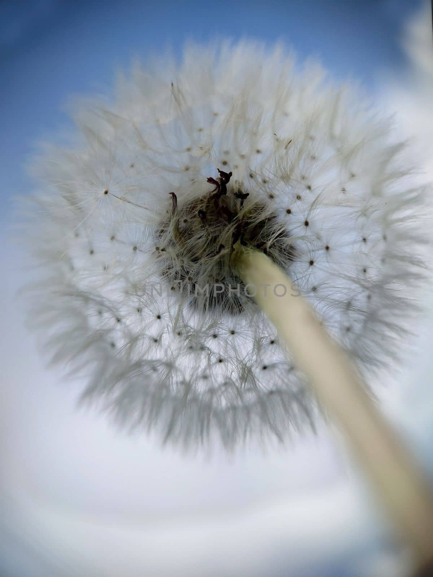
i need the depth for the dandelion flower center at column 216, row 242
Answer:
64 millimeters from the camera.
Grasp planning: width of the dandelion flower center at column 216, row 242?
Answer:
I'd say 14 millimeters.
